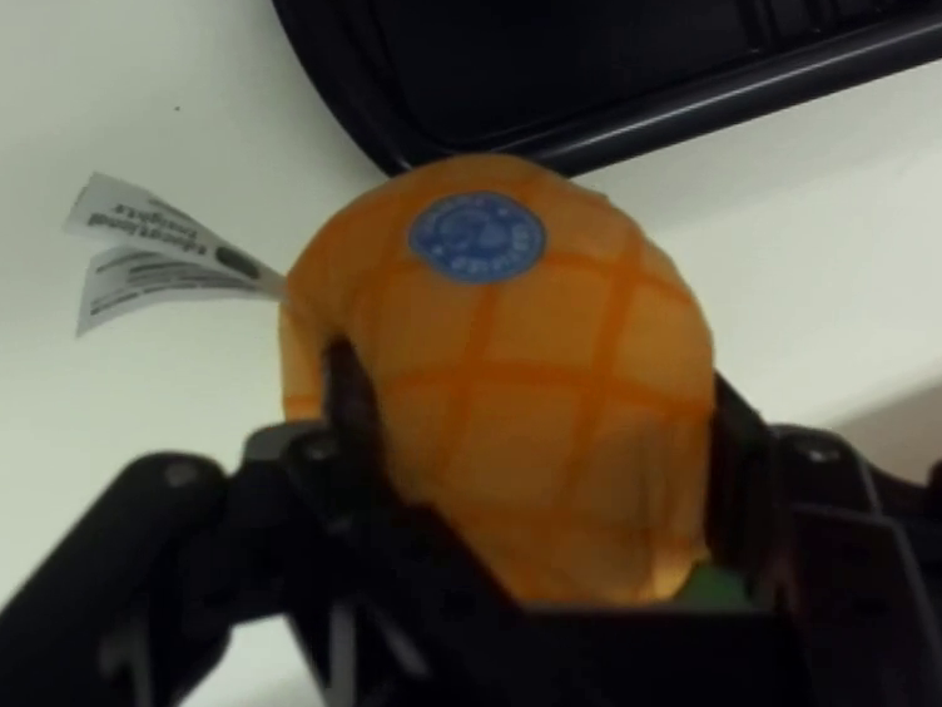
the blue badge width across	2.2 cm
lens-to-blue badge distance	15.2 cm
